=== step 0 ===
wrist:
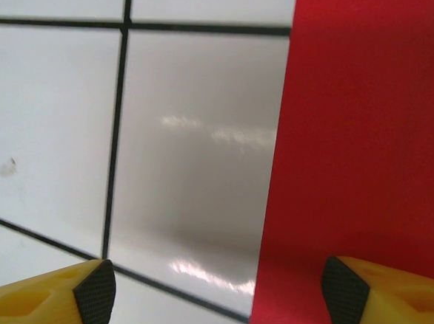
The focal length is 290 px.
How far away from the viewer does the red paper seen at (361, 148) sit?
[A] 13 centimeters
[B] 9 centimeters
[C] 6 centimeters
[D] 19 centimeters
[B] 9 centimeters
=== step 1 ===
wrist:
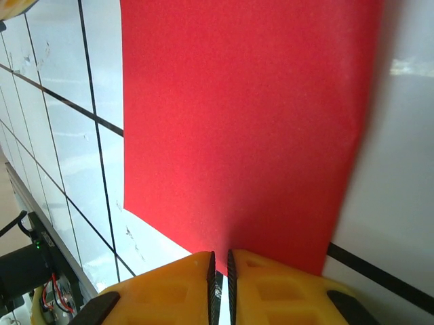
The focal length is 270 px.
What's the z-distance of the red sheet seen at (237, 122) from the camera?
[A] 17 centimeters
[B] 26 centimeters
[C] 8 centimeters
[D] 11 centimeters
[C] 8 centimeters
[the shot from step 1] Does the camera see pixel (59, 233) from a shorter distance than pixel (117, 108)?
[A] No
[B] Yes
[A] No
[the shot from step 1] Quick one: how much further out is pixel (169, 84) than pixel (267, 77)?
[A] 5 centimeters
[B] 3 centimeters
[B] 3 centimeters
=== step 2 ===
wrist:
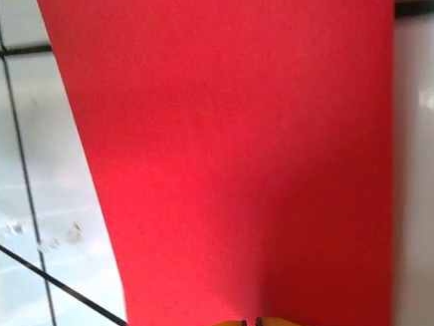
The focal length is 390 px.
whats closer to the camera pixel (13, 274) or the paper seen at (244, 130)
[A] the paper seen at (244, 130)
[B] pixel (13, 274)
[A] the paper seen at (244, 130)
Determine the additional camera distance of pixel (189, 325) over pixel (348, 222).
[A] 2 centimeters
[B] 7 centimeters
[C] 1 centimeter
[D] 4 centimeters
[D] 4 centimeters
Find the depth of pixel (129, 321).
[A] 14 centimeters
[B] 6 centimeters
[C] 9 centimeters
[A] 14 centimeters
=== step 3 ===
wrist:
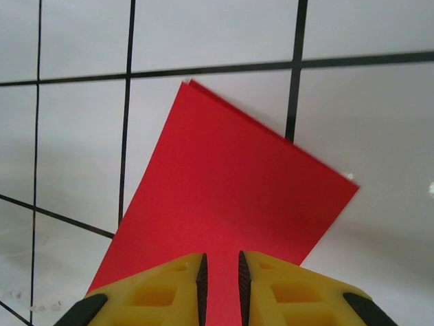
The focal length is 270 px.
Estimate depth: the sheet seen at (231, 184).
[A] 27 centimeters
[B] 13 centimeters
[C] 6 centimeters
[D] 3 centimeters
[B] 13 centimeters
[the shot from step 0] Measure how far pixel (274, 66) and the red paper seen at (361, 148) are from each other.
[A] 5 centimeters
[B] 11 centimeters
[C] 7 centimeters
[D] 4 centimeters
[D] 4 centimeters
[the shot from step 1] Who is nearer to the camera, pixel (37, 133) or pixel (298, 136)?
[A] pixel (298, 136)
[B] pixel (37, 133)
[A] pixel (298, 136)
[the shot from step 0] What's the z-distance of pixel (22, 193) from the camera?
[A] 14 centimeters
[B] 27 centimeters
[A] 14 centimeters
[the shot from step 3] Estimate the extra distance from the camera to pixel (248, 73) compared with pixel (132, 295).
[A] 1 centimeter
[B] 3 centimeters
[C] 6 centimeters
[C] 6 centimeters
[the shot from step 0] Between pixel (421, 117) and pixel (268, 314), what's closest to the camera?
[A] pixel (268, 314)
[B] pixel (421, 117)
[B] pixel (421, 117)
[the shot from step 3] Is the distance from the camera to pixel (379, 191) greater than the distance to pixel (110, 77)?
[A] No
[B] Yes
[A] No
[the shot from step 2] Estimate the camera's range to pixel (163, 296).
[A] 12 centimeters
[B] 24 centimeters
[A] 12 centimeters
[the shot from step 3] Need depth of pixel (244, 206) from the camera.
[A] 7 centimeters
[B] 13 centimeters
[B] 13 centimeters
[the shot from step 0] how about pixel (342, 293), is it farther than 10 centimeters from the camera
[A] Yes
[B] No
[B] No
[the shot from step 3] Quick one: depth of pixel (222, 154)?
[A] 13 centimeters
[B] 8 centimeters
[A] 13 centimeters
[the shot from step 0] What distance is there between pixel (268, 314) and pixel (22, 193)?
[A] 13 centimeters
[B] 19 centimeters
[A] 13 centimeters
